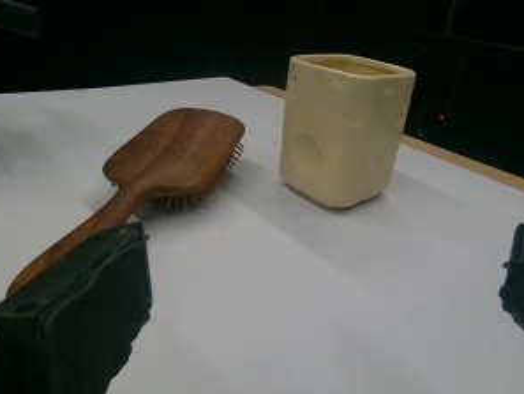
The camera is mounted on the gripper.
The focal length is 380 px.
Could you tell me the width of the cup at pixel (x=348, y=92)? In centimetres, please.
9.5
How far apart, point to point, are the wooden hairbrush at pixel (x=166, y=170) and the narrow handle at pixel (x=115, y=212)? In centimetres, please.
4.8
